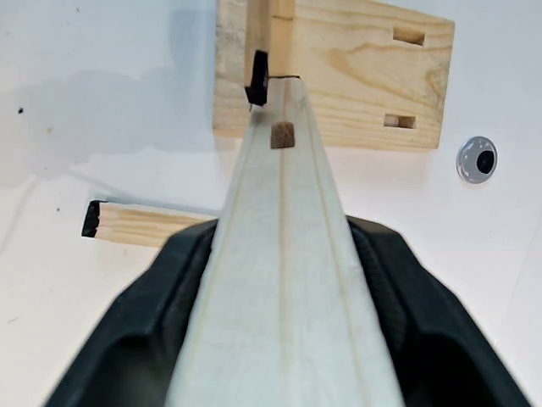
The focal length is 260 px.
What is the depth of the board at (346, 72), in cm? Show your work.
True span ~ 23.6 cm
Opposite edges: (215, 65), (447, 79)
Span in the image = sqrt((447 - 215)**2 + (79 - 65)**2) = 232 px
Distance from the camera = focal length * true span / span in the image = 260 * 23.6 / 232 = 26.4 cm
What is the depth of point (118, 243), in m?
0.252
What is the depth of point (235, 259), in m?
0.064
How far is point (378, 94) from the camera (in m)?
0.255
